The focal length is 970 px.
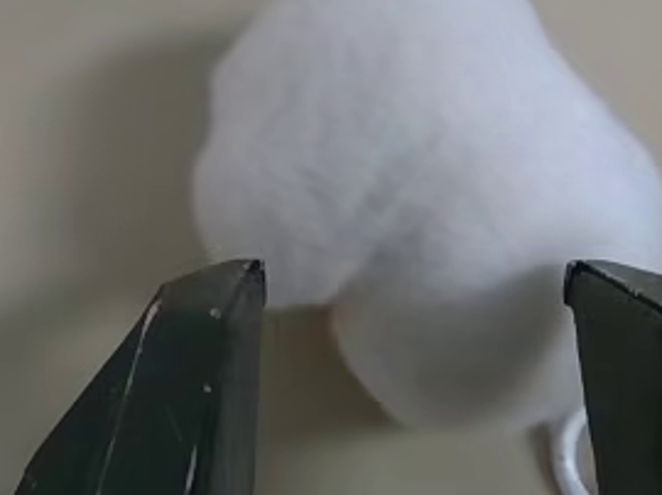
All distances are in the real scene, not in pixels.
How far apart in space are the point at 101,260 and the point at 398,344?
40 mm

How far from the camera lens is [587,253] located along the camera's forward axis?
0.114 meters

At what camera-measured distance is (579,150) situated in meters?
0.114

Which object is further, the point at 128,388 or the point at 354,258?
the point at 354,258

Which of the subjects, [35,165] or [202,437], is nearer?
[202,437]

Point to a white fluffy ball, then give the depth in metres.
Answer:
(418, 172), 0.105 metres

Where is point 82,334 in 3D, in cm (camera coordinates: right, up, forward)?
(-3.1, -1.1, 12.1)

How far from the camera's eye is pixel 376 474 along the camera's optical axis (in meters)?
0.116

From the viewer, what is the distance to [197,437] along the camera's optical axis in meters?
0.070

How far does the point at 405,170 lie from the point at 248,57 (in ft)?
0.087

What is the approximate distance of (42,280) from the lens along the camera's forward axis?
0.124 m

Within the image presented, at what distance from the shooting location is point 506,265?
0.108m

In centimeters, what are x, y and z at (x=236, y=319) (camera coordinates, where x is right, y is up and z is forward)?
(-0.8, -0.6, 8.4)

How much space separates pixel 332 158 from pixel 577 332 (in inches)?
1.30

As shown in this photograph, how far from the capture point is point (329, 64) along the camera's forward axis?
0.358 ft

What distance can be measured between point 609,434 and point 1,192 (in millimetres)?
83

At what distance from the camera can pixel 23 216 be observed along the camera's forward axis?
0.418 ft
